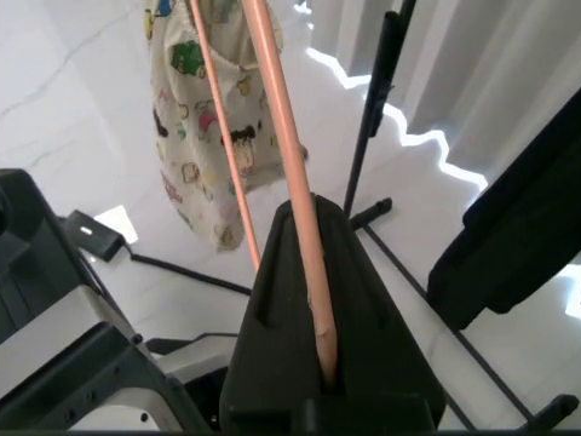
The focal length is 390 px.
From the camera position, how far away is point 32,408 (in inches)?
14.65

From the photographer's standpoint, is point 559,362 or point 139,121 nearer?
point 559,362

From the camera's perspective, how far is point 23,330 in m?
0.387

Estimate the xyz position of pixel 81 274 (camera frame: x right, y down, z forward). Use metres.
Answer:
(-0.227, 0.061, 0.414)

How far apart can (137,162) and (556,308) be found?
1.385 meters

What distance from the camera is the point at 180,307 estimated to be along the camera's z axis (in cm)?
114.8

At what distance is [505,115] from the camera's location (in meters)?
1.124

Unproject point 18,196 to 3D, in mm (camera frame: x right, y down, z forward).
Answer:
(-327, -25, 452)

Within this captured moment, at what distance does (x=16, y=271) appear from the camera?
0.417m

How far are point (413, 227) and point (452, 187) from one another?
0.200 metres

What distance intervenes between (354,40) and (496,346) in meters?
1.111

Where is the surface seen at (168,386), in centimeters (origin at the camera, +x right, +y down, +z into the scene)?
(-12.7, 17.6, 40.0)

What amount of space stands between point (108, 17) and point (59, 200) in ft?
3.100

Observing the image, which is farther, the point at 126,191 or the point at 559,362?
the point at 126,191

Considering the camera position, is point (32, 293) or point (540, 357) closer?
point (32, 293)

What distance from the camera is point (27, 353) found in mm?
376

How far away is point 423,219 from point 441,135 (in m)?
0.330

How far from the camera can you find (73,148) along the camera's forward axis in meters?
1.405

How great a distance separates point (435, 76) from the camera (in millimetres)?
1234

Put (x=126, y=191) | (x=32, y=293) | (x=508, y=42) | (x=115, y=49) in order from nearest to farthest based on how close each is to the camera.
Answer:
1. (x=32, y=293)
2. (x=508, y=42)
3. (x=126, y=191)
4. (x=115, y=49)

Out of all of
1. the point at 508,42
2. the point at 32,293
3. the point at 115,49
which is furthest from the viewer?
the point at 115,49

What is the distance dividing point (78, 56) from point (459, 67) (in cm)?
149.9

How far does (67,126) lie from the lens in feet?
4.766
